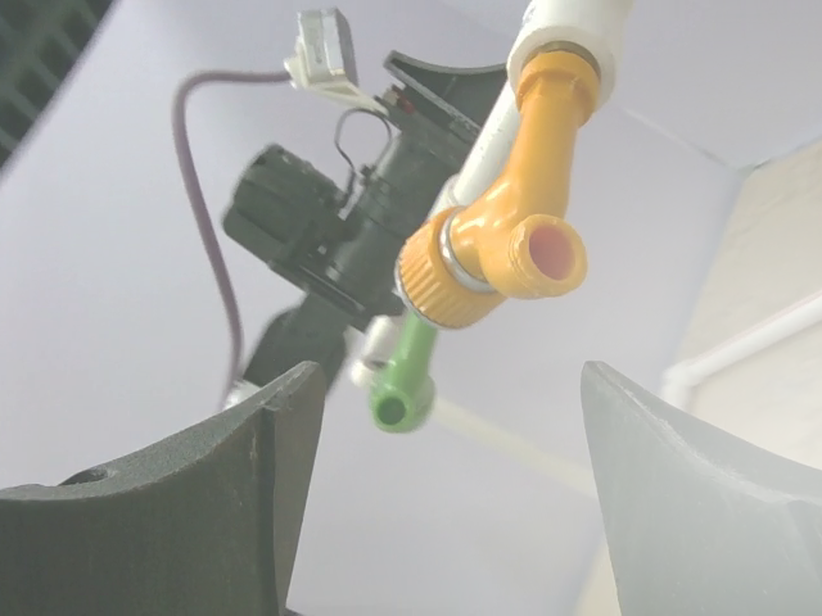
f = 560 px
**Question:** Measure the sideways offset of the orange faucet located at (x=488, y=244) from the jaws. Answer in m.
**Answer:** Right: 0.010 meters.

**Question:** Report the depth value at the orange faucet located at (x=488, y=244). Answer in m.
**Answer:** Approx. 0.151 meters.

